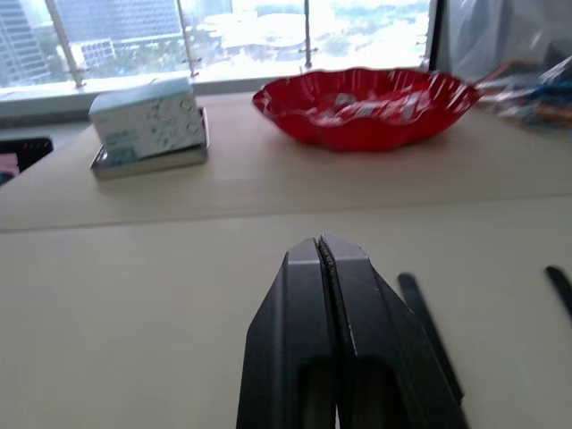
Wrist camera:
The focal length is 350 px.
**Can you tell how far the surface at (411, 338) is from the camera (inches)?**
Somewhere near 2.3 inches.

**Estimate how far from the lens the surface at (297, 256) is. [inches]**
Maybe 3.1 inches.

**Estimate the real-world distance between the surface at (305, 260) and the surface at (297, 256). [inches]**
My estimate is 0.1 inches.

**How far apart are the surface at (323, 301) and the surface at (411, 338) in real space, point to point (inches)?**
Estimated: 0.6 inches.

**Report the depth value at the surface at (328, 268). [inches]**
Maybe 2.9 inches.

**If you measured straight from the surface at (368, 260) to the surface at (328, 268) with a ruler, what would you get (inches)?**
~0.4 inches

